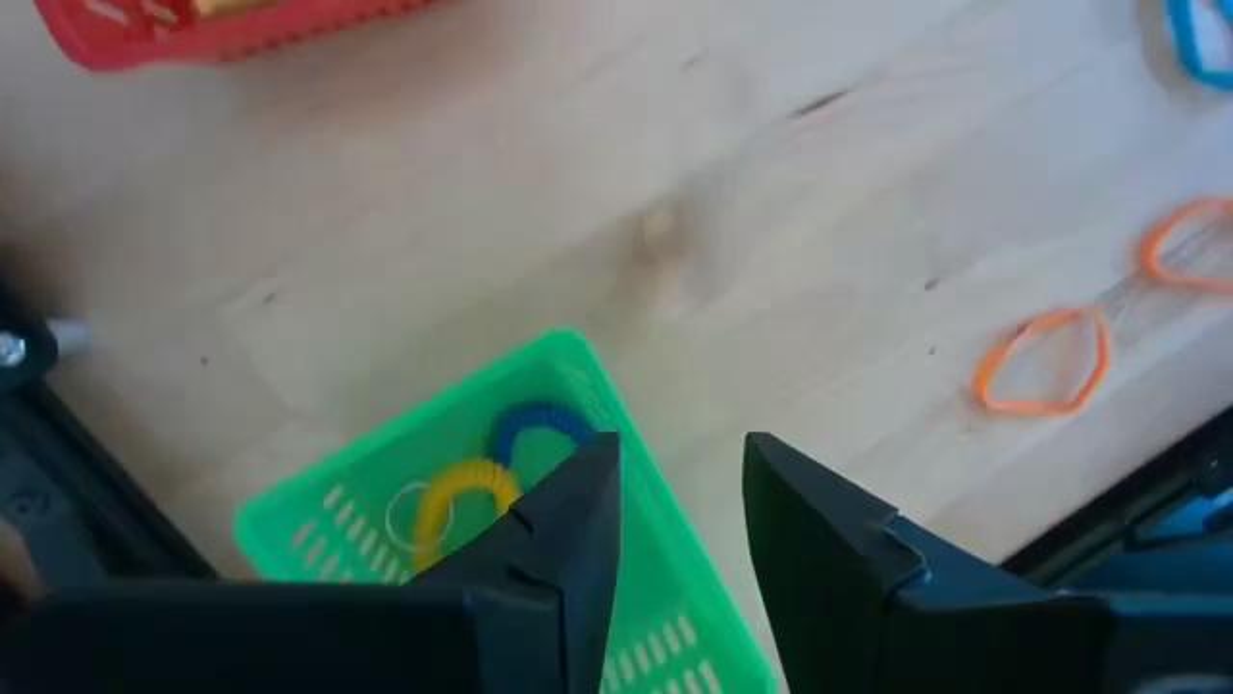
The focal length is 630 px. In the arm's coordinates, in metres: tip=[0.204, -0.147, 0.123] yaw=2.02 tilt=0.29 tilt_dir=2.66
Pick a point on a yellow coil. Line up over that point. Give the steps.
Yellow coil: pixel (476, 475)
Spot straight below the gripper: (595, 373)
Error right in the image ≈ -0.036 m
Error up in the image ≈ -0.046 m
Image right, in the arm's axes = (cos(yaw), sin(yaw)) = (cos(2.02), sin(2.02)) = (-0.434, 0.901)
Image up, in the arm's axes = (-sin(yaw), cos(yaw)) = (-0.901, -0.434)
Move = error right × image right + error up × image up = -0.036 × (-0.434, 0.901) + (-0.046) × (-0.901, -0.434) = (0.057, -0.012) m
Target = tip + move = (0.204, -0.147) + (0.057, -0.012) = (0.261, -0.159) m
Distance to move = √(0.057² + (-0.012)²) = 0.058 m
Lined up already (within 0.02 m)? 0.058 ≥ 0.02, so no
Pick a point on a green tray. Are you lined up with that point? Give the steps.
Green tray: pixel (311, 527)
Spot straight below the gripper: (595, 373)
Error right in the image ≈ -0.088 m
Error up in the image ≈ -0.052 m
Image right, in the arm's axes = (cos(yaw), sin(yaw)) = (cos(2.02), sin(2.02)) = (-0.434, 0.901)
Image up, in the arm's axes = (-sin(yaw), cos(yaw)) = (-0.901, -0.434)
Move = error right × image right + error up × image up = -0.088 × (-0.434, 0.901) + (-0.052) × (-0.901, -0.434) = (0.085, -0.057) m
Target = tip + move = (0.204, -0.147) + (0.085, -0.057) = (0.289, -0.204) m
Distance to move = √(0.085² + (-0.057)²) = 0.102 m
Lined up (within 0.02 m)? 0.102 ≥ 0.02, so no
